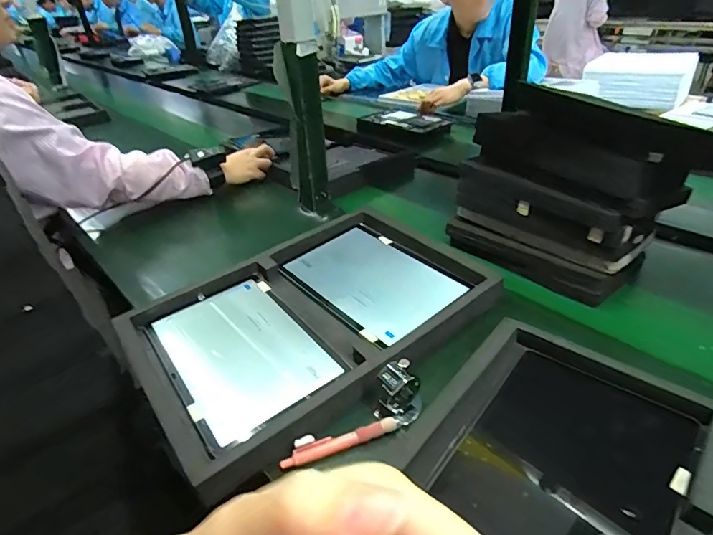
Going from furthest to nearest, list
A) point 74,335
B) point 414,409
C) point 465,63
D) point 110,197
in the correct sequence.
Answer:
point 465,63 → point 110,197 → point 74,335 → point 414,409

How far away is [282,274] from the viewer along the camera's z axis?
65.5 centimetres

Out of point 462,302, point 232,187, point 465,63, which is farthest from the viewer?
point 465,63

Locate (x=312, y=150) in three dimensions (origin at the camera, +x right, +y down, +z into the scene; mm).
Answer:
(-79, -209, 788)

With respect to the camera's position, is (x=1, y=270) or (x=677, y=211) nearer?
(x=1, y=270)

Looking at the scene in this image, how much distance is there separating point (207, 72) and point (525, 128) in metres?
2.245

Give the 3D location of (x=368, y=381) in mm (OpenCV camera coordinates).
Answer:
(13, 122, 471)

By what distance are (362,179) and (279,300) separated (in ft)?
1.422

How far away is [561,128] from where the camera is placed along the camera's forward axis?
25.12 inches

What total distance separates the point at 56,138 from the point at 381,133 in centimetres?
80.7

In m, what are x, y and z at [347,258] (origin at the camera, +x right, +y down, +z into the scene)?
(-0.014, -0.014, 0.684)

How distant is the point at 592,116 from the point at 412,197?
1.525ft

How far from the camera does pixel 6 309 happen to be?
0.538 meters

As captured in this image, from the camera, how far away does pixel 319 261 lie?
2.227 feet

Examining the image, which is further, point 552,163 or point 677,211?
point 677,211

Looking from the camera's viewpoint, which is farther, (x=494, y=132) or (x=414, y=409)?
(x=494, y=132)

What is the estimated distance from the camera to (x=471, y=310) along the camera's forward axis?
55.5cm

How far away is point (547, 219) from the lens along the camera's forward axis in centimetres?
60.8

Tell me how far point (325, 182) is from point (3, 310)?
0.537 m

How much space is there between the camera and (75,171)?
82.1 centimetres

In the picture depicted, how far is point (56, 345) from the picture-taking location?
0.602 m

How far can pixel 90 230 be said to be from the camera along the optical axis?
92.3cm

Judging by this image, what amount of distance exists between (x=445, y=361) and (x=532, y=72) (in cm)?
133.1
